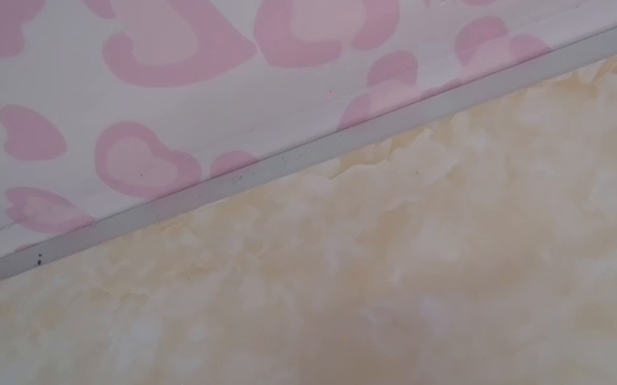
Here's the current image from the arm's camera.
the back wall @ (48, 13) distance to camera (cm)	22
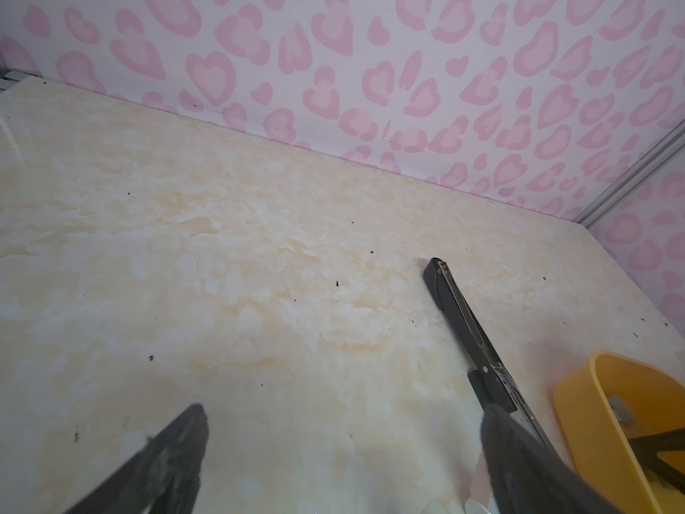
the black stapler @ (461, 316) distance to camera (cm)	34
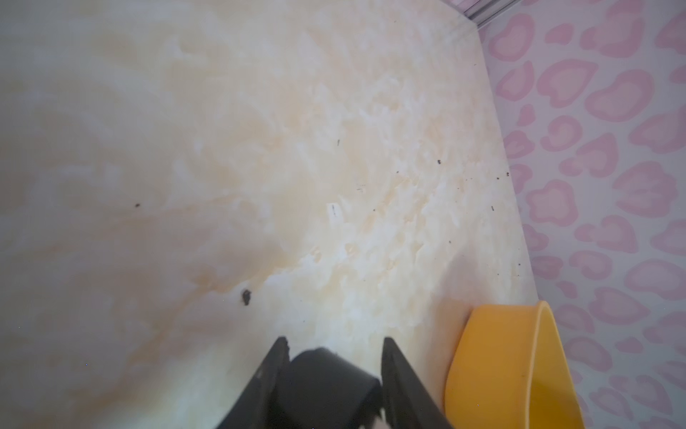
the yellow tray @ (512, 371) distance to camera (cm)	19
